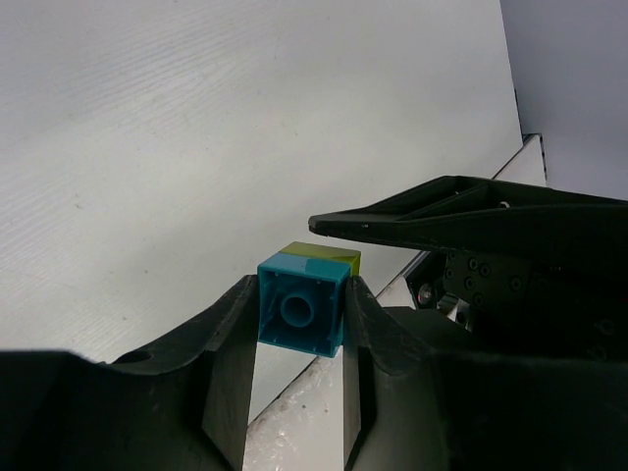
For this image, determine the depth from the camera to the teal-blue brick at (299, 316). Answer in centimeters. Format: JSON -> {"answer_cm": 14.3}
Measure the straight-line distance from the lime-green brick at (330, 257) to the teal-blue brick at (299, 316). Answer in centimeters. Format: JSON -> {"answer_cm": 2.9}
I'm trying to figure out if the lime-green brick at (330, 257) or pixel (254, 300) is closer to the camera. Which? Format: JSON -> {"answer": "pixel (254, 300)"}
